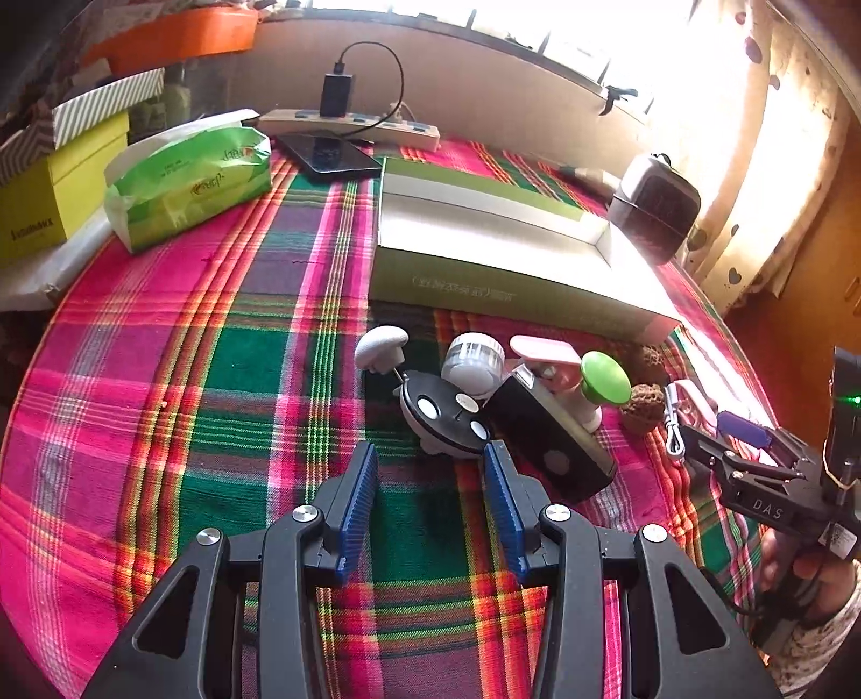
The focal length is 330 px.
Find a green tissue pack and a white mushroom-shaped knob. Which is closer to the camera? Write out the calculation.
Green tissue pack: at (195, 178), depth ≈ 16.8 cm
White mushroom-shaped knob: at (378, 350), depth ≈ 13.6 cm
Comparison: 13.6 < 16.8
Closer to the camera: white mushroom-shaped knob
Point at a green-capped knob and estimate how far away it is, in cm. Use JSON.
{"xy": [605, 379], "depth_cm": 15.0}
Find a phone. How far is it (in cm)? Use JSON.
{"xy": [327, 158], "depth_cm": 27.5}
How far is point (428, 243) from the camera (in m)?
0.228
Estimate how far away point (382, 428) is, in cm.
13.9
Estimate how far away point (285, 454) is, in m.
0.120
